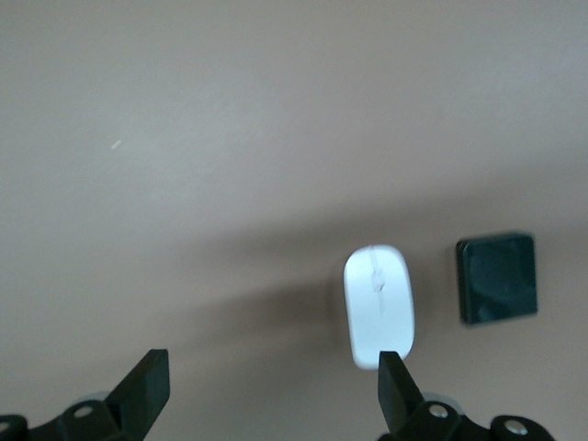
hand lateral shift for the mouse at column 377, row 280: 8.0 cm right.
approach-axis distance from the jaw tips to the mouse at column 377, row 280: 14.8 cm.
